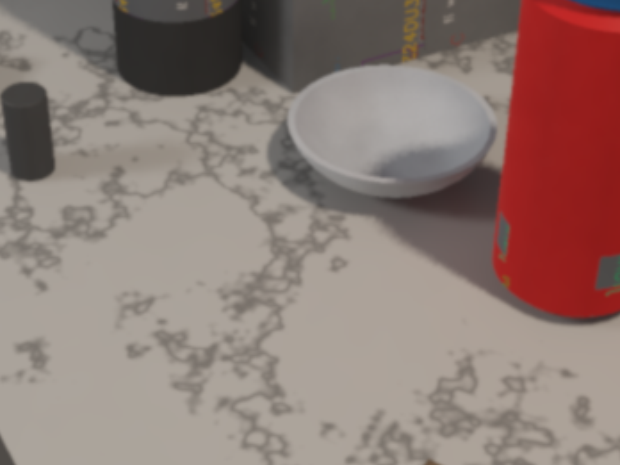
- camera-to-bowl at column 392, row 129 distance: 0.621 meters
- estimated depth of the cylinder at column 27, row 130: 0.577 meters
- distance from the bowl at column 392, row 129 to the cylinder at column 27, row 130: 0.160 meters
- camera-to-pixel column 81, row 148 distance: 0.613 meters
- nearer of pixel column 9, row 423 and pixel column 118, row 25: pixel column 9, row 423
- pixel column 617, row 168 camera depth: 0.480 meters
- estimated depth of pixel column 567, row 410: 0.493 meters
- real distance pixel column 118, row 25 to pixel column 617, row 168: 0.261 meters
